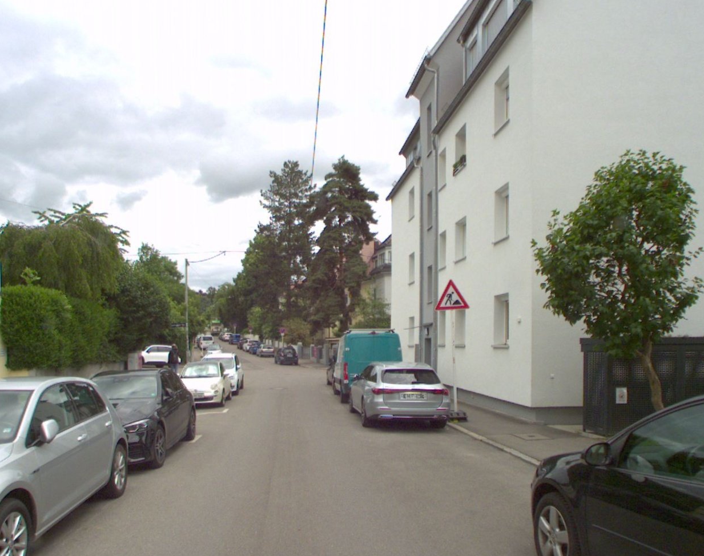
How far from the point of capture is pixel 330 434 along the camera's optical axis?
35.8 feet

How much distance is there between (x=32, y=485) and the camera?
3.84 m

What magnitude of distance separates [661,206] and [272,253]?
6178 centimetres

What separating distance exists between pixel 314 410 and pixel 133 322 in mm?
11835

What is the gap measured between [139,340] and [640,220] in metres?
20.8

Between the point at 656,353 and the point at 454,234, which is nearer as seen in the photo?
the point at 656,353

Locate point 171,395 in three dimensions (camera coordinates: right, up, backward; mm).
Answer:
(-3054, -1923, -8827)

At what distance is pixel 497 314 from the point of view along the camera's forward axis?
1528 centimetres

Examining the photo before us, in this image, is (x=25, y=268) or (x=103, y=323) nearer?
(x=25, y=268)

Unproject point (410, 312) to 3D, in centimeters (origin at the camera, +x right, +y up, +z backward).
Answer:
(247, -159, -2533)

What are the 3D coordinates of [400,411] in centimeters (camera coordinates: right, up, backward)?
(98, -279, -1160)

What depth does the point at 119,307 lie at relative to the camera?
854 inches

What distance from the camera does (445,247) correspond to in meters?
20.4

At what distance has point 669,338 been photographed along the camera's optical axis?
11.1 metres

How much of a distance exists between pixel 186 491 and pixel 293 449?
306 centimetres

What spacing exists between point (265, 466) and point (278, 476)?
0.68 m

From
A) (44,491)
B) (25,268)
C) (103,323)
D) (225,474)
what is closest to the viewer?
(44,491)

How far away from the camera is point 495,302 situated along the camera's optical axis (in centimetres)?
1533

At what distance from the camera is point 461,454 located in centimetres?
906

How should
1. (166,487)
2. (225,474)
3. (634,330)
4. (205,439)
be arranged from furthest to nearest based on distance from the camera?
(205,439)
(634,330)
(225,474)
(166,487)

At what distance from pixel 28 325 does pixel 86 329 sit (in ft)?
10.2

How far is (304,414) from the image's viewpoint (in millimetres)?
14470

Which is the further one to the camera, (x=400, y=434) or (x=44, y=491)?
(x=400, y=434)
